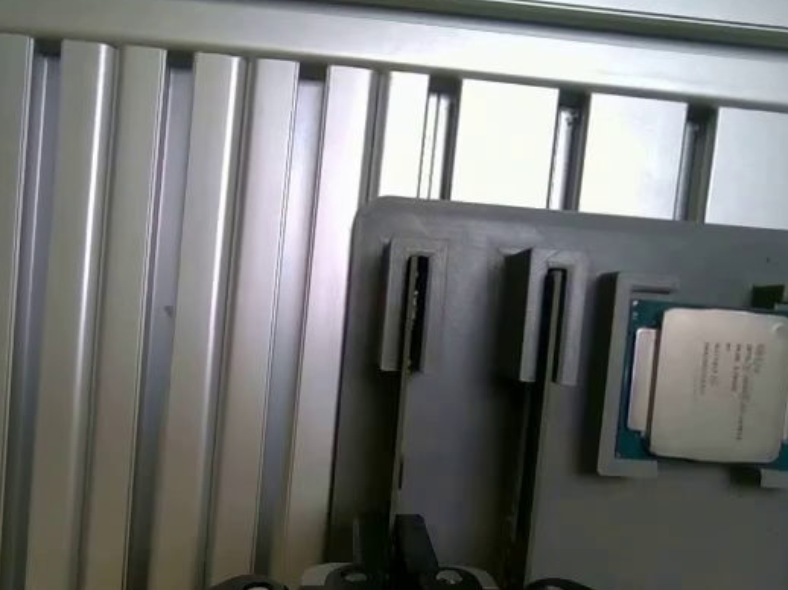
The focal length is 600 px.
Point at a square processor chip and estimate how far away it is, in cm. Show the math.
Pixel: (714, 393)
Endpoints: (710, 461), (721, 308)
Span in pixels = √((721 − 710)² + (461 − 308)²) = 153 px
Real span ≈ 4.3 cm
Depth = focal length × real span / span in pixels = 600 × 4.3 / 153 = 16.9 cm
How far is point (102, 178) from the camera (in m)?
0.18
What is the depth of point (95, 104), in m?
0.18
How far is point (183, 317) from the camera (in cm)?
18.3
